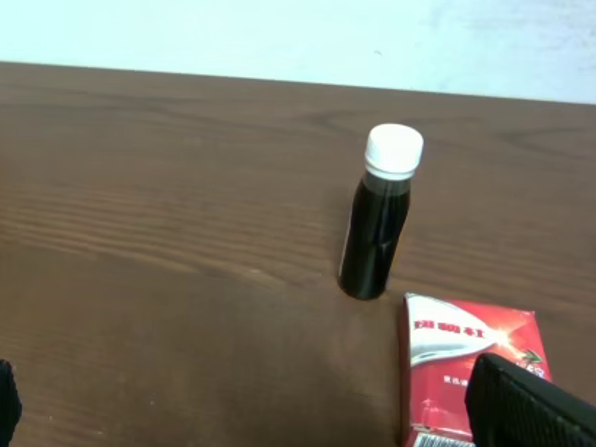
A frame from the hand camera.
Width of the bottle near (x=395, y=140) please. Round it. ~3 cm.
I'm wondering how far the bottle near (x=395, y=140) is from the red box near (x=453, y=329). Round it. ~11 cm.
